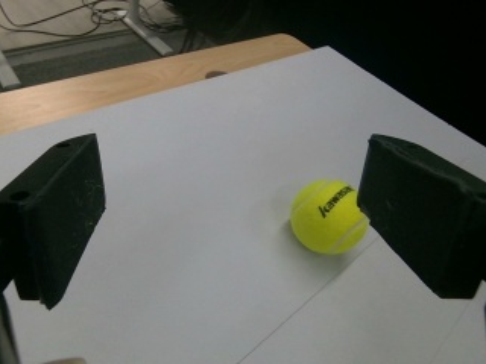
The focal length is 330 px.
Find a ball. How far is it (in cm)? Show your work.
Pixel: (328, 214)
Endpoints: (329, 179), (329, 254)
Span in pixels = 254 - 179 = 75 px
Physical span: about 6.3 cm
Depth = focal length * physical span / span in pixels = 330 * 6.3 / 75 = 27.7 cm
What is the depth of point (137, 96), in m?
0.455
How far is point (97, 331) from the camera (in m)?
0.230
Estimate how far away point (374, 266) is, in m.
0.311
